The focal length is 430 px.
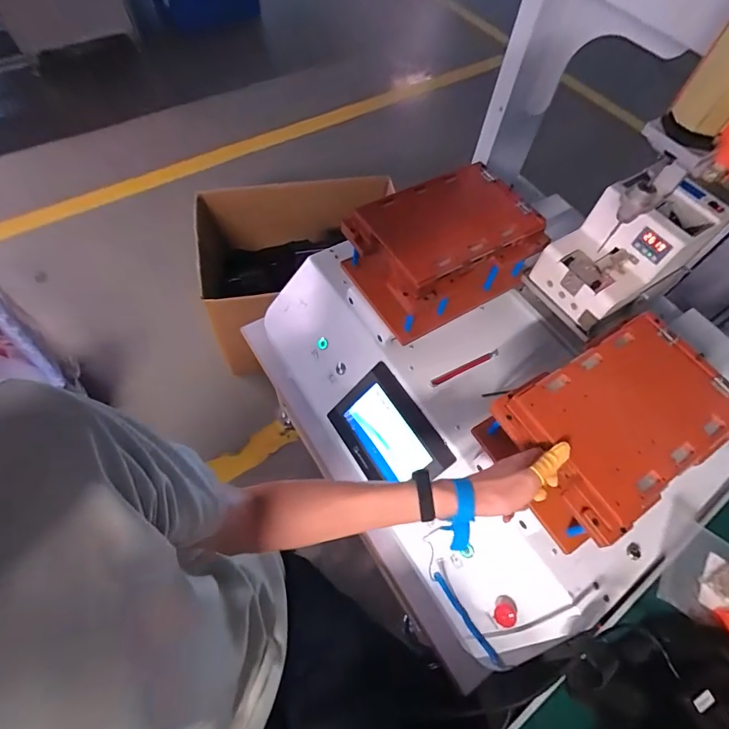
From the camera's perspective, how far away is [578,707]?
46.6 centimetres

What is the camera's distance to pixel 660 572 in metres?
0.555

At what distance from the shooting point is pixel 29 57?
76.00 inches

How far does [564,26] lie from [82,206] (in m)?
1.684

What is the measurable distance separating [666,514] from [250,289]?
1114mm

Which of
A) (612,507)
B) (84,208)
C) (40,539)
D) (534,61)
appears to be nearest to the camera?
(40,539)

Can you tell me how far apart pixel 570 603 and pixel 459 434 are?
254 mm

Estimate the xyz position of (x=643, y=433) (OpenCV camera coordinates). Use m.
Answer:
(0.313, 0.077, 0.475)

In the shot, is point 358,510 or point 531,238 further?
point 531,238

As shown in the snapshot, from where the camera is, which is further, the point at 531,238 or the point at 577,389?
the point at 531,238

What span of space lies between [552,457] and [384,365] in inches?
12.03

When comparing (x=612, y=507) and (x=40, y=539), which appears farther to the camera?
(x=612, y=507)

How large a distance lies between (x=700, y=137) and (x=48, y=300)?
68.63 inches

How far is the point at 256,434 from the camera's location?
4.321ft

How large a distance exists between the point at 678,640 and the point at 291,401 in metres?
0.693

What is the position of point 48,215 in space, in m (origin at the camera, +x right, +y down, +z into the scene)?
(-1.138, -0.540, 1.551)

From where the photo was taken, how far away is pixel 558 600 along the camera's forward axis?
55.2 cm

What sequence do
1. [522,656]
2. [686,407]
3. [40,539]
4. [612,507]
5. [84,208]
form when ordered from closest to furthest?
1. [40,539]
2. [612,507]
3. [686,407]
4. [522,656]
5. [84,208]

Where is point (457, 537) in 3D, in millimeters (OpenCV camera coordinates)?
(99, 184, 455)

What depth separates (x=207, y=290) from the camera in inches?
50.45

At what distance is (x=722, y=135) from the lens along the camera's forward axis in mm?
394

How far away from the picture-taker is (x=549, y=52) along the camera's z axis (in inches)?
25.09

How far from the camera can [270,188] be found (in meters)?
1.248
